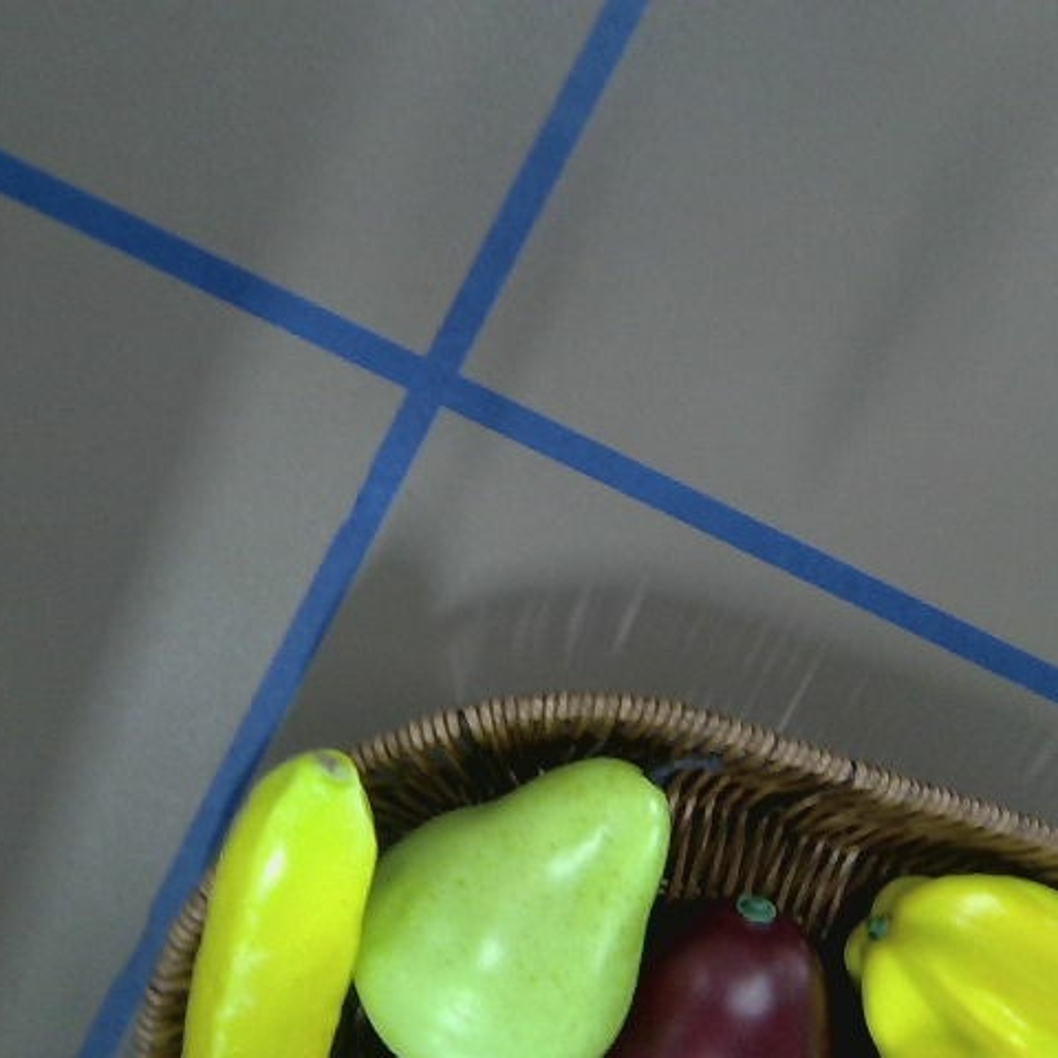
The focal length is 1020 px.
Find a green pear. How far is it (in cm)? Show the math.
Location: (510, 904)
Endpoints: (366, 908), (651, 908)
Apparent span = 651 − 366 = 285 px
Actual span ≈ 7.1 cm
Depth = focal length × actual span / apparent span = 1020 × 7.1 / 285 = 25.4 cm
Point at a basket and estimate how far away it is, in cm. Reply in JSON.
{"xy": [799, 825], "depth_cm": 30.0}
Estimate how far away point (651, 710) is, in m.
0.26
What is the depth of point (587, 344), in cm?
28.1
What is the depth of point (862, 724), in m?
0.31
